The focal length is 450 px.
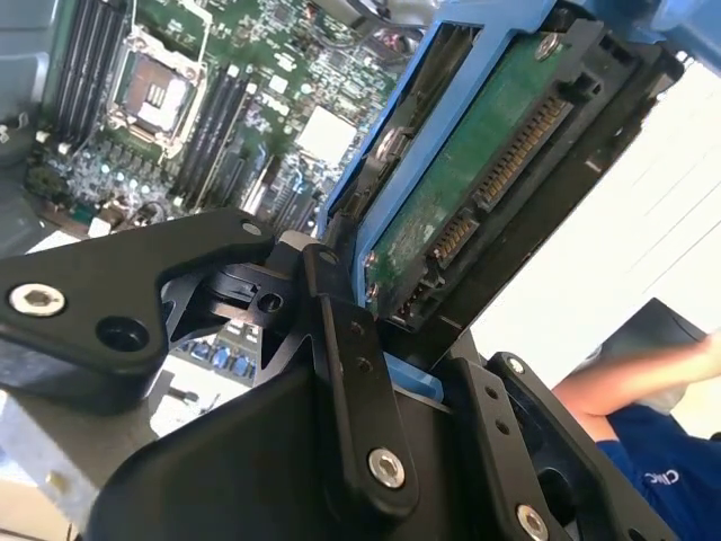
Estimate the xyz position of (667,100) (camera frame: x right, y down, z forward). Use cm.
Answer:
(31.4, -17.1, 44.9)

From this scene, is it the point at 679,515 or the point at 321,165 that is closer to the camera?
the point at 321,165

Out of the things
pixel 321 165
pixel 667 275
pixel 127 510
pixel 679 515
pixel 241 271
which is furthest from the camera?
pixel 679 515

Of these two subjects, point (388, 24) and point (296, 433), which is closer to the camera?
point (296, 433)

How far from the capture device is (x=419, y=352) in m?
0.109

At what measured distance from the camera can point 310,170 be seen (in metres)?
0.468

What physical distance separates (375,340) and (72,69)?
46.8 centimetres

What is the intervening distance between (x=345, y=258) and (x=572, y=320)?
555 millimetres

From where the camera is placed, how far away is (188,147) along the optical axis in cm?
45.3

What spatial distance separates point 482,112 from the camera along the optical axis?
103 millimetres

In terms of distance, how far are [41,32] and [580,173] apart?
46.6cm

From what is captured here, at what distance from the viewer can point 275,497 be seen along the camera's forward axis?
0.062 metres

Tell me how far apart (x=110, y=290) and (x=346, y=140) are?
1.318 ft

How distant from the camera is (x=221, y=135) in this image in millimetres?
449

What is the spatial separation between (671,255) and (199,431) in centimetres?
62.9

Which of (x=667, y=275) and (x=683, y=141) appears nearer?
(x=683, y=141)

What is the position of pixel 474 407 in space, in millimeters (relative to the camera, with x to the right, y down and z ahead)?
(24, 29, 92)

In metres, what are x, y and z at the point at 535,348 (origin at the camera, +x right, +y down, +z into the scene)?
(0.245, 0.112, 0.617)

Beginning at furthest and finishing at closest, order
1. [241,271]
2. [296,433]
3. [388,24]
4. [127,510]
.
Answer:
[388,24]
[241,271]
[296,433]
[127,510]

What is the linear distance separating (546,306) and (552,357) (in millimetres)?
92

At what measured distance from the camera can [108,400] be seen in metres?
0.065

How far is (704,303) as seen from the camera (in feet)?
2.326

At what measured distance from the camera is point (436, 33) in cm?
15.3
